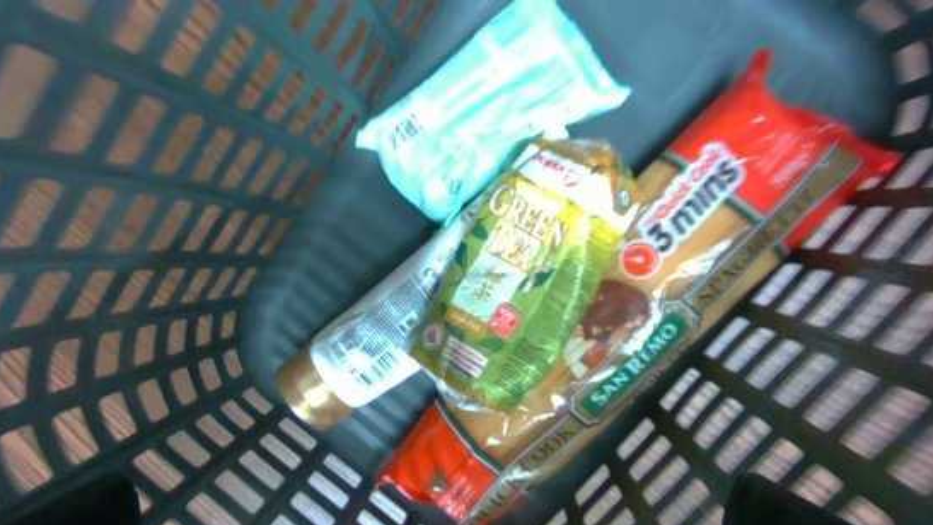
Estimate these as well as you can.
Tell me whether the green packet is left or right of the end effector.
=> For the green packet, it's right.
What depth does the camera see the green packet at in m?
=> About 0.275 metres.
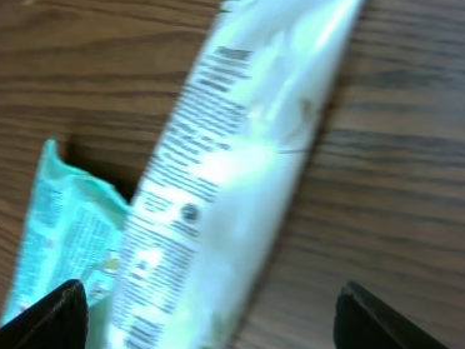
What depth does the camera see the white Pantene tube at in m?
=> About 0.149 metres.
